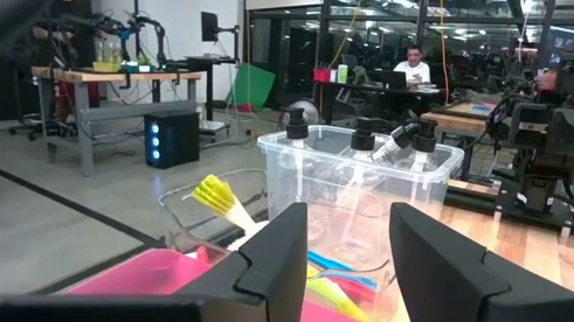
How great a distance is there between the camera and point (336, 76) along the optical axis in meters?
4.356

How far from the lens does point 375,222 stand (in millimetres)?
442

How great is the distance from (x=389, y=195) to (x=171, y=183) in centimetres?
306.3

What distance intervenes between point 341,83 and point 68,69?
2.621m

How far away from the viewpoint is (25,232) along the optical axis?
241.7 centimetres

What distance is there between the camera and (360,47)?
4826 mm

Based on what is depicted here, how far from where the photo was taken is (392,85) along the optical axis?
362.6 cm

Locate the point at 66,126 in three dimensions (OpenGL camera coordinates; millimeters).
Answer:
(-2000, 315, -3585)

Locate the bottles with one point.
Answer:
(362, 140)

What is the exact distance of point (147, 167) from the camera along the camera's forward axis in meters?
3.678

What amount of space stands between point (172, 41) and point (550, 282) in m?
5.219

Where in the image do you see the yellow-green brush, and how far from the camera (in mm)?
(219, 195), 417 mm

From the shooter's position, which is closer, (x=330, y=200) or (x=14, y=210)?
(x=330, y=200)

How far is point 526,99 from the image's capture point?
1.918ft

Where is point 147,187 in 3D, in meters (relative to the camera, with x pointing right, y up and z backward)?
(-1.126, -0.213, -3.183)

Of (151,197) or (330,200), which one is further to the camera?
(151,197)

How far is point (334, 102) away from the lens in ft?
14.207

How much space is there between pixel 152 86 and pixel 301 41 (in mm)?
2237

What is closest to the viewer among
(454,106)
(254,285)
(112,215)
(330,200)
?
(254,285)
